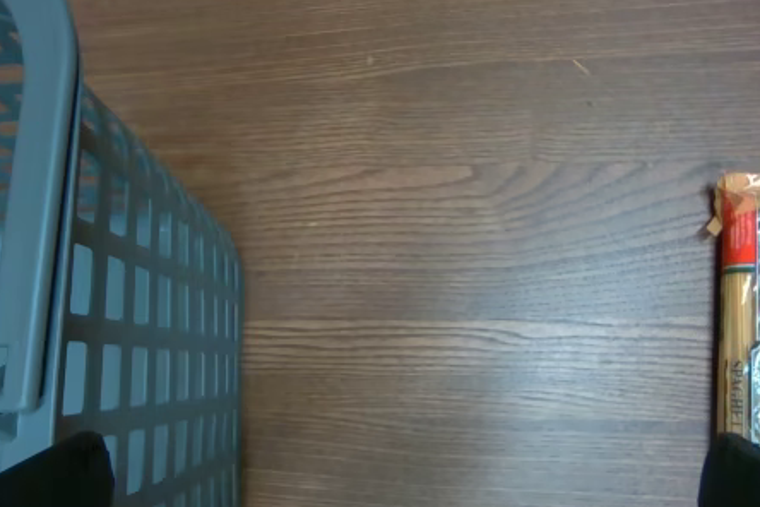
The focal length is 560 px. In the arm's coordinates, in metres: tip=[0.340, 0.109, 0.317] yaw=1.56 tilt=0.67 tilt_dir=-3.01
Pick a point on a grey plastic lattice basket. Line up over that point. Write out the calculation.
Grey plastic lattice basket: at (43, 266)
Where the gripper would land: (442, 402)
Offset right in the image ~ -0.106 m
Offset up in the image ~ 0.045 m
Image right, in the arm's axes = (cos(yaw), sin(yaw)) = (cos(1.56), sin(1.56)) = (0.011, 1.000)
Image up, in the arm's axes = (-sin(yaw), cos(yaw)) = (-1.000, 0.011)
Move = offset right * image right + offset up * image up = -0.106 * (0.011, 1.000) + 0.045 * (-1.000, 0.011) = (-0.046, -0.106) m
Goal = tip + move = (0.340, 0.109) + (-0.046, -0.106) = (0.294, 0.003) m
Distance to move = sqrt((-0.046)**2 + (-0.106)**2) = 0.116 m
Lined up to begin with (within 0.02 m)? 0.116 >= 0.02, so no
